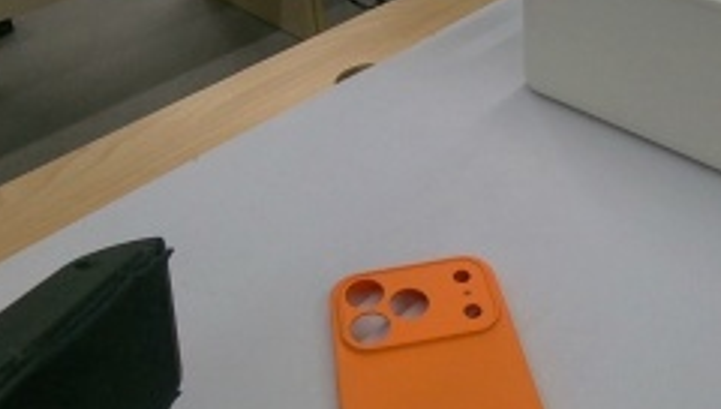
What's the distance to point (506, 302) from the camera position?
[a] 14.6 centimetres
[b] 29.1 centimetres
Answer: [b]
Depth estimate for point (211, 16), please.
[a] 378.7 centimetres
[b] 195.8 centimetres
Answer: [b]
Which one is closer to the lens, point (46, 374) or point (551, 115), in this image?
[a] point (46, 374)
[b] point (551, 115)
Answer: [a]
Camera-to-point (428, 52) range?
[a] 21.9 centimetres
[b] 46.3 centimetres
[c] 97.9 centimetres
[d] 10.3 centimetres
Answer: [b]
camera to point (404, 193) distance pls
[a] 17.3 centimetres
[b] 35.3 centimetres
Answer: [b]
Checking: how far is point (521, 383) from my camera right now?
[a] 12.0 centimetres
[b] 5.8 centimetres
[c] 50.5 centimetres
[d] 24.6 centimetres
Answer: [d]
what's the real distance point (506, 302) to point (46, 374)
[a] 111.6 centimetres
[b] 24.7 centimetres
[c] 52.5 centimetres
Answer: [b]
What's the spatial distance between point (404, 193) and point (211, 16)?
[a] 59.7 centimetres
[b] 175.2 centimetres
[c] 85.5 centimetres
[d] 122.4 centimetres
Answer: [b]
